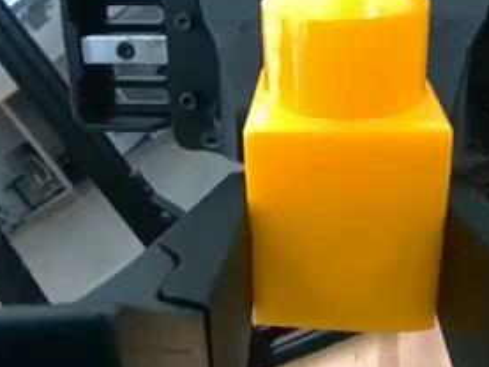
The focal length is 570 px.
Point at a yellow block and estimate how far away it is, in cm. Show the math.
Pixel: (348, 133)
Endpoints: (244, 148), (451, 148)
Span in the image = 451 - 244 = 207 px
Physical span: about 3.1 cm
Distance from the camera = focal length * physical span / span in the image = 570 * 3.1 / 207 = 8.5 cm
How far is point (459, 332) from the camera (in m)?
0.085
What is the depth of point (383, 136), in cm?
8.5
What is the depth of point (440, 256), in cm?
9.1
